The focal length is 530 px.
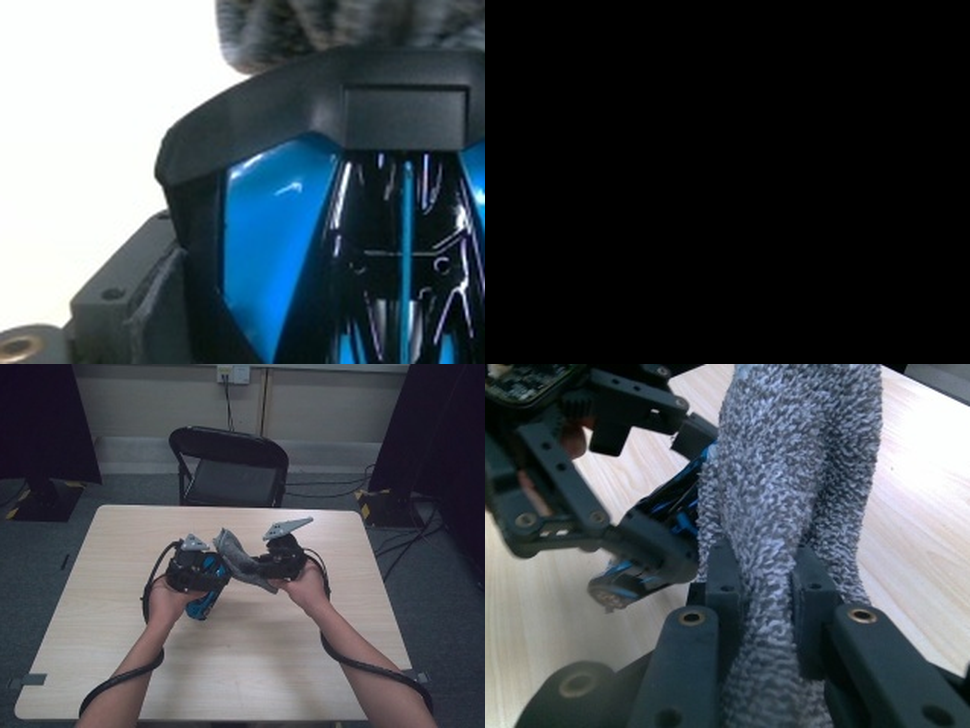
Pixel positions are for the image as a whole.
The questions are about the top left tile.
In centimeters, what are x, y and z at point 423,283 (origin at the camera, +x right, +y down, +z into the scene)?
(2.5, 1.4, 6.9)

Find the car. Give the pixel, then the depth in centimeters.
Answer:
[404,261], 6.9 centimeters

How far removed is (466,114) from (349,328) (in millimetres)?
33

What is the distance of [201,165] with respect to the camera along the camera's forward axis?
0.079 meters

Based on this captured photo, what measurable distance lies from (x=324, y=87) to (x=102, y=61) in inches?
9.98

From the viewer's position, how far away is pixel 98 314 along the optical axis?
0.068 metres

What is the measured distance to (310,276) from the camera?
7.3cm

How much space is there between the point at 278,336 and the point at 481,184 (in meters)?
0.036

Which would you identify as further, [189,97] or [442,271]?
[189,97]

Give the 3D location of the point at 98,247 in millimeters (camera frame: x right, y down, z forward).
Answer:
(-60, 28, 235)

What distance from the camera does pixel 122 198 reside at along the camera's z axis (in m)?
0.249

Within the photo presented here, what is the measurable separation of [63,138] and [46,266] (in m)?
0.069

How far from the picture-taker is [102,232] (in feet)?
0.784

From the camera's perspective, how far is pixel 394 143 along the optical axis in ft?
0.220

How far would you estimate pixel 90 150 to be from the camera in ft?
0.874

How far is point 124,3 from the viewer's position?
0.333 meters

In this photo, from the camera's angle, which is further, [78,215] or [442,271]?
[78,215]
